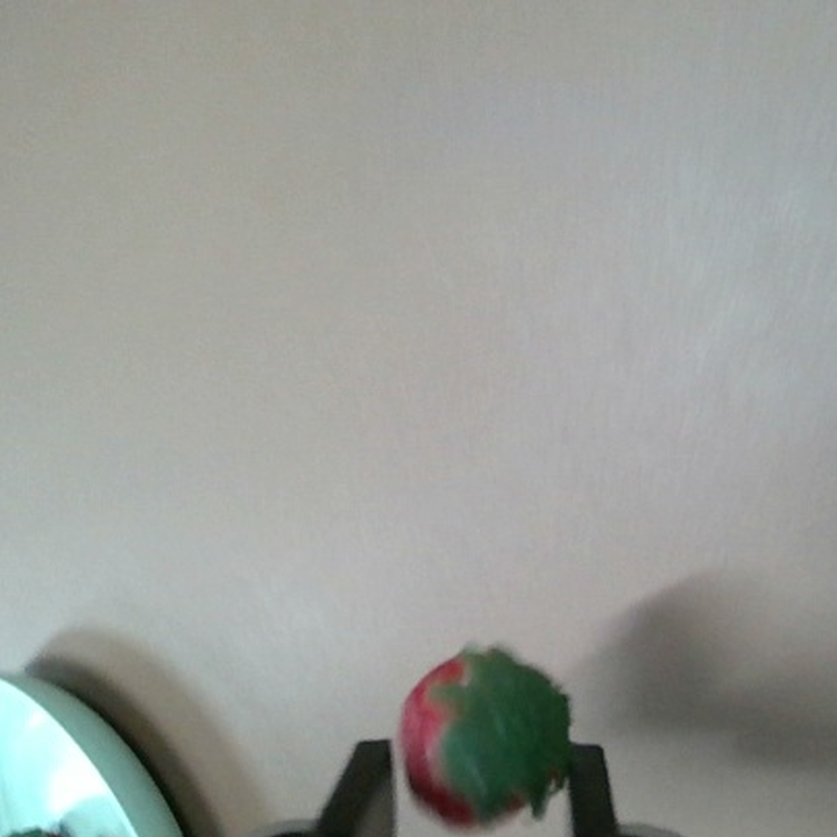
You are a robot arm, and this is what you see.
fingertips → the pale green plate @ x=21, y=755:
11.3 in.
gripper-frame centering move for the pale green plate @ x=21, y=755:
Left by 8.4 in and down by 2.9 in.
